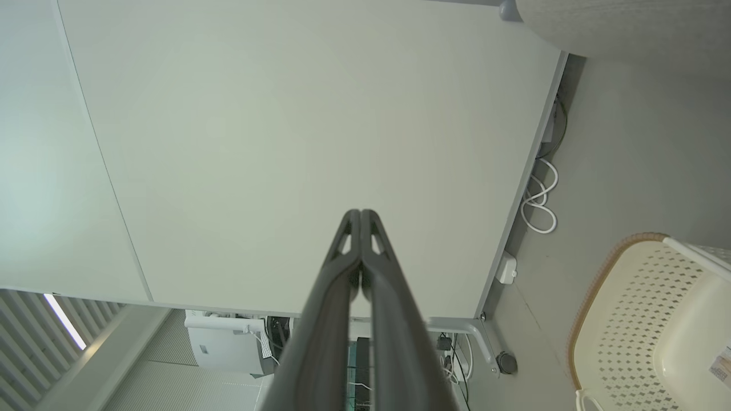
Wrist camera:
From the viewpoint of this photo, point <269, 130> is 70.3 centimetres away.
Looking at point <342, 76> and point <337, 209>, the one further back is point <337, 209>.
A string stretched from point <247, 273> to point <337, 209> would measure 39.3 centimetres.
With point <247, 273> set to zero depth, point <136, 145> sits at -20.6 centimetres.
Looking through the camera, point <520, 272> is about 87.8 centimetres away.
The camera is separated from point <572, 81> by 68.9 centimetres.
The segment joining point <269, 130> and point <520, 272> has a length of 85.7 centimetres.
